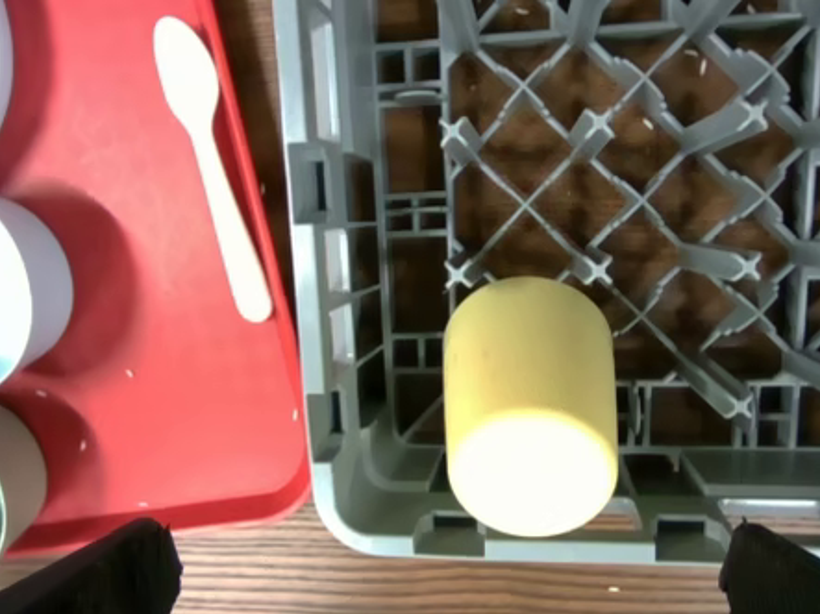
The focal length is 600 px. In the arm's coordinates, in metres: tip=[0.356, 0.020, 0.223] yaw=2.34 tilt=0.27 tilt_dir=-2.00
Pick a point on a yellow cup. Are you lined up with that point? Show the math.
Yellow cup: at (528, 341)
Where the gripper would land: (480, 379)
Error right in the image ≈ 0.016 m
Error up in the image ≈ 0.012 m
Image right, in the arm's axes = (cos(yaw), sin(yaw)) = (cos(2.34), sin(2.34)) = (-0.696, 0.718)
Image up, in the arm's axes = (-sin(yaw), cos(yaw)) = (-0.718, -0.696)
Move = error right · image right + error up · image up = 0.016 · (-0.696, 0.718) + 0.012 · (-0.718, -0.696) = (-0.020, 0.003) m
Target = tip + move = (0.356, 0.020) + (-0.020, 0.003) = (0.336, 0.023) m
Length of the move = √((-0.020)² + 0.003²) = 0.02022 m
Lined up (within 0.02 m)? 0.02022 ≥ 0.02, so no
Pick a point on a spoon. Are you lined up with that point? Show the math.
Spoon: at (186, 65)
Where the gripper would land: (480, 379)
Error right in the image ≈ -0.159 m
Error up in the image ≈ 0.132 m
Image right, in the arm's axes = (cos(yaw), sin(yaw)) = (cos(2.34), sin(2.34)) = (-0.696, 0.718)
Image up, in the arm's axes = (-sin(yaw), cos(yaw)) = (-0.718, -0.696)
Move = error right · image right + error up · image up = -0.159 · (-0.696, 0.718) + 0.132 · (-0.718, -0.696) = (0.016, -0.206) m
Target = tip + move = (0.356, 0.020) + (0.016, -0.206) = (0.372, -0.186) m
Length of the move = √(0.016² + (-0.206)²) = 0.207 m
Lined up (within 0.02 m)? 0.207 ≥ 0.02, so no
